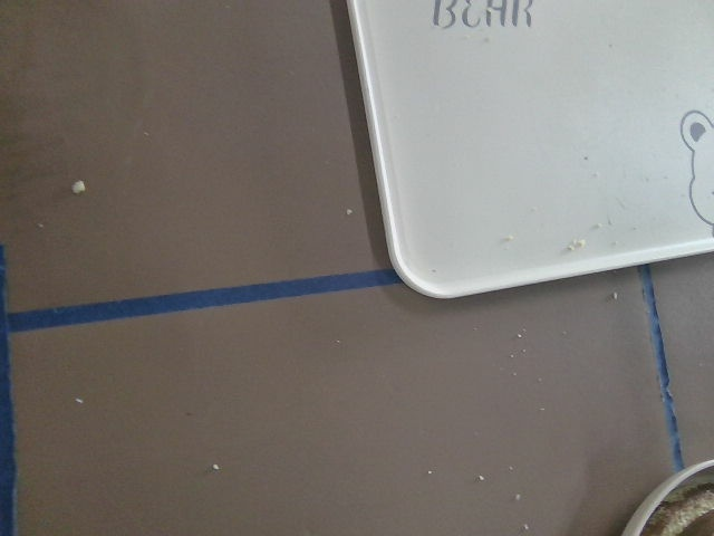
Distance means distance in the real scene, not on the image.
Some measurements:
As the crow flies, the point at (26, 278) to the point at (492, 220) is 26.1 centimeters.
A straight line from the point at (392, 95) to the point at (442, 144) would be 4.3 centimeters long.
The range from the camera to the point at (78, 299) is 25.7 centimeters.
